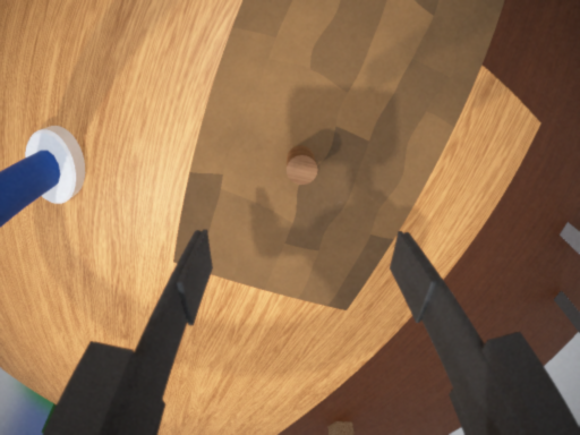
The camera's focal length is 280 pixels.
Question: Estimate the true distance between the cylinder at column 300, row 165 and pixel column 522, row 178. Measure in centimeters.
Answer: That's roughly 160.5 cm.

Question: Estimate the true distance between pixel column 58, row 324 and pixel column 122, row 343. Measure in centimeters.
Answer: That's roughly 16.4 cm.

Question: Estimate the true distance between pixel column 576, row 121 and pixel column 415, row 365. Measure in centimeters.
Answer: That's roughly 214.8 cm.

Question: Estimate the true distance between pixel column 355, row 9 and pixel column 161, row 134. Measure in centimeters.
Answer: That's roughly 20.9 cm.

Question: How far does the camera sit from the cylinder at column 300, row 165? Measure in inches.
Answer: It's about 8.8 in away.

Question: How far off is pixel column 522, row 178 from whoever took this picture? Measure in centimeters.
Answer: Pixel column 522, row 178 sits about 117.9 cm away.

